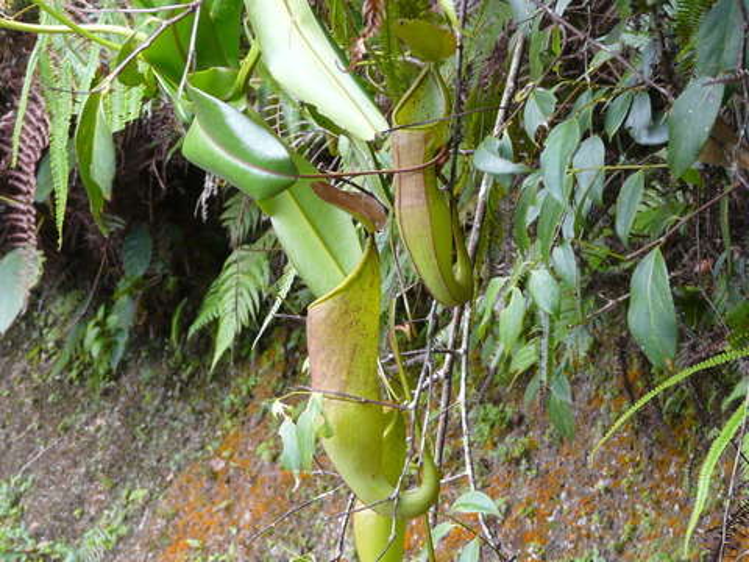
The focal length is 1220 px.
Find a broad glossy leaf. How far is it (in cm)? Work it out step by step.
Location: (314, 234)
Opposite edges: (295, 156), (340, 281)
Size in the image = √((340 - 295)² + (281 - 156)²) = 133 px
True size ≈ 10.0 cm
Distance from the camera = focal length × true size / size in the image = 1220 × 10.0 / 133 = 91.7 cm
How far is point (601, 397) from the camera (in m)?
1.821
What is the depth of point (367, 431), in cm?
89.4
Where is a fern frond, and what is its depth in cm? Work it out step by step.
Location: (58, 128)
Opposite edges: (49, 50), (61, 244)
Size in the image = √((61 - 49)² + (244 - 50)²) = 194 px
True size ≈ 19.8 cm
Distance from the camera = focal length × true size / size in the image = 1220 × 19.8 / 194 = 124.5 cm
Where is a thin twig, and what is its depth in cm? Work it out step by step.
Location: (681, 224)
Opposite edges: (628, 259), (738, 184)
Size in the image = √((738 - 628)² + (259 - 184)²) = 133 px
True size ≈ 10.9 cm
Distance from the camera = focal length × true size / size in the image = 1220 × 10.9 / 133 = 100.0 cm
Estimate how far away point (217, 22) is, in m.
0.974
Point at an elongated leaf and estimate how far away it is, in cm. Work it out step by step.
Location: (95, 155)
Opposite edges: (91, 94), (102, 230)
Size in the image = √((102 - 91)² + (230 - 94)²) = 136 px
True size ≈ 12.0 cm
Distance from the camera = focal length × true size / size in the image = 1220 × 12.0 / 136 = 107.6 cm
